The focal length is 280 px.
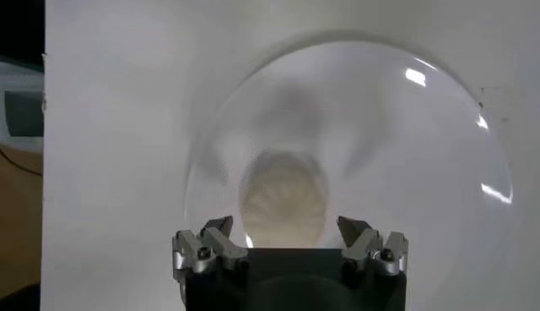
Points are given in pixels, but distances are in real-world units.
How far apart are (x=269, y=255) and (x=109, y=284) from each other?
8.01 inches

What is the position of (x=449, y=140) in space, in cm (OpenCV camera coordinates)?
(18.2, -1.9, 28.7)

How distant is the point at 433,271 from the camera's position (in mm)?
289

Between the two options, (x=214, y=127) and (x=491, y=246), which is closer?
(x=214, y=127)

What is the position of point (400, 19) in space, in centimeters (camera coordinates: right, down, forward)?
(13.4, -14.7, 29.3)

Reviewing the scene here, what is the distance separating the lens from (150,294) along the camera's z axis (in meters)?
0.27

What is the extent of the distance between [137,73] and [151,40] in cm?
3.5

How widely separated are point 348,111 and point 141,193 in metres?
0.22

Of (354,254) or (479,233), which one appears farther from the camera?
(479,233)

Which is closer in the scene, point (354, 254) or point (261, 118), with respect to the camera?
point (354, 254)

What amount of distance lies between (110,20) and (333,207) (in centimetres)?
28.9

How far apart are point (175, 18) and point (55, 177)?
0.639 feet

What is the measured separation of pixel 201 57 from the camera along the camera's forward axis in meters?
0.28

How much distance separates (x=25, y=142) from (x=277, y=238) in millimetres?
879

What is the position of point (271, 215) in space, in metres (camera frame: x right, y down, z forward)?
(-0.002, 0.057, 0.279)

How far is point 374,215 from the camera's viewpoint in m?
0.29

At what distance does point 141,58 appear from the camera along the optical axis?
0.903ft

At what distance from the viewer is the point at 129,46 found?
0.28 metres

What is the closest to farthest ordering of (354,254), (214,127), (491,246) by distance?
(354,254)
(214,127)
(491,246)

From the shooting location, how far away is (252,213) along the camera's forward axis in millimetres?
277

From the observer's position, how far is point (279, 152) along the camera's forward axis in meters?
0.28

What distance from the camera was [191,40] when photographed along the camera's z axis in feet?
0.91

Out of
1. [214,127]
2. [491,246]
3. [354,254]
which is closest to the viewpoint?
[354,254]
